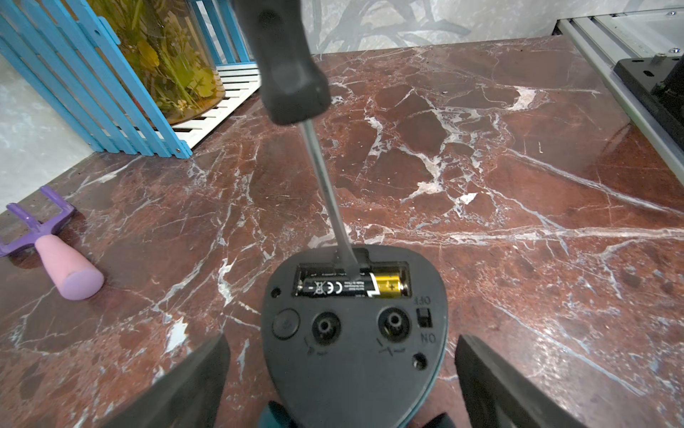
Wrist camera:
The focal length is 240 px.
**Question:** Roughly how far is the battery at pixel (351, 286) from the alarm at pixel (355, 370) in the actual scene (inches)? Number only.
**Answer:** 1.3

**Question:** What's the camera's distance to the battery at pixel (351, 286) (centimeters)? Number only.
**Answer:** 11.5

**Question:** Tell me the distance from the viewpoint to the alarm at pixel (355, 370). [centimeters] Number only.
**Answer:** 9.2

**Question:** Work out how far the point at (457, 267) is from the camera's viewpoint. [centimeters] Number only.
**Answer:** 16.9

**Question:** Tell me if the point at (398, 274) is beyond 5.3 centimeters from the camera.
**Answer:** Yes

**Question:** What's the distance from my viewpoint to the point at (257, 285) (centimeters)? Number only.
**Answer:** 18.6

